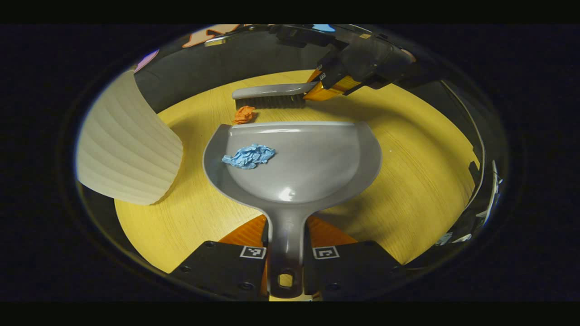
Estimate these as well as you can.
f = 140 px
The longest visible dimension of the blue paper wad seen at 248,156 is 7 cm.
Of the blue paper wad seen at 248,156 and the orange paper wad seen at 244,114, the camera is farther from the orange paper wad.
